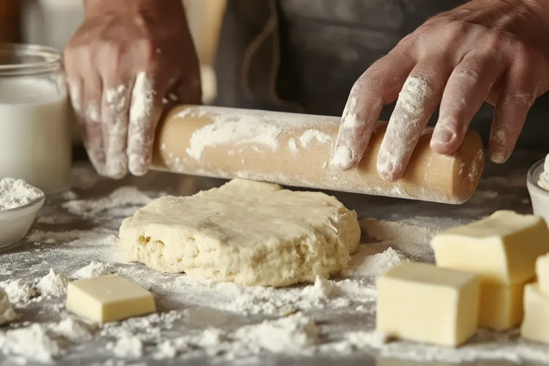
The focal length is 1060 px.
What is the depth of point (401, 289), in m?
0.597
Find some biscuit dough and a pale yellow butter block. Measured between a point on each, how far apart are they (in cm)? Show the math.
Biscuit dough: pixel (243, 234), depth: about 69.2 cm
Pale yellow butter block: pixel (428, 304), depth: about 59.2 cm
Offset in the image plane: about 11.1 cm
Depth offset = 69.2 - 59.2 = 10.0 cm
Distance = sqrt(offset in the image plane^2 + depth offset^2) = sqrt(11.1^2 + 10.0^2) = 14.9 cm
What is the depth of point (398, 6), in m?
0.935
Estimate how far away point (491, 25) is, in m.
0.749
